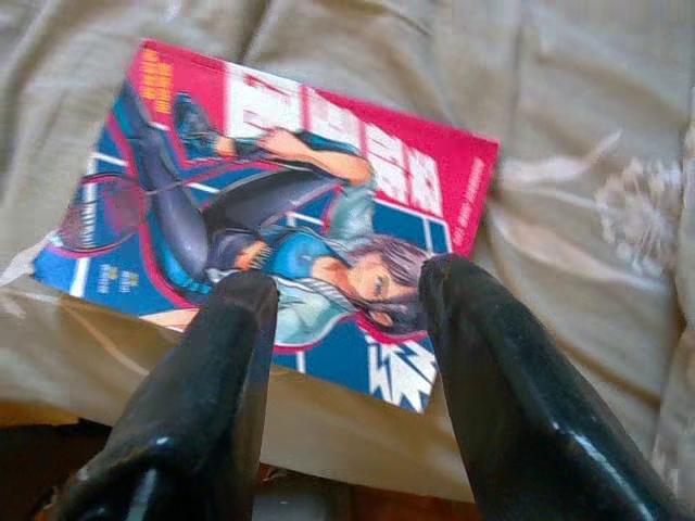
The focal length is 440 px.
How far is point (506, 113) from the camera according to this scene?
0.255m

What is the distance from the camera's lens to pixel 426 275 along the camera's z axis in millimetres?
100

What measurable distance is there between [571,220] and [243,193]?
18.7 centimetres

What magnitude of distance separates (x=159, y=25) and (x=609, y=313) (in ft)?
1.045

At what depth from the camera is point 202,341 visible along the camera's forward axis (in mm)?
66

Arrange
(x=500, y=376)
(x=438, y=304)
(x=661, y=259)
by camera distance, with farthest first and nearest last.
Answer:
(x=661, y=259) > (x=438, y=304) > (x=500, y=376)

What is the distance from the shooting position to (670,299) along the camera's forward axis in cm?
23.8

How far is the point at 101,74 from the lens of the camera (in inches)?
10.53

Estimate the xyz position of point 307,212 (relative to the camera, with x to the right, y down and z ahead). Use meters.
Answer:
(-0.020, -0.025, 0.243)

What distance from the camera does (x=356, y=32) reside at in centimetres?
26.9

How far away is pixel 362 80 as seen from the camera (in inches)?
10.43

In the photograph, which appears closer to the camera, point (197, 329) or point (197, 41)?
point (197, 329)

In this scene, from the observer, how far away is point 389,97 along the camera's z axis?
26.3 cm

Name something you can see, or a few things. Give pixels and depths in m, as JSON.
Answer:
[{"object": "comic book", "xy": [272, 218], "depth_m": 0.240}]

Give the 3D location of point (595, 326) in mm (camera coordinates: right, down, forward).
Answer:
(141, 38, 241)

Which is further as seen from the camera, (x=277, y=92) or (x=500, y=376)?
(x=277, y=92)

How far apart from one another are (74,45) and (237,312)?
28.7 cm

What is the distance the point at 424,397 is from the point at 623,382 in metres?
0.115
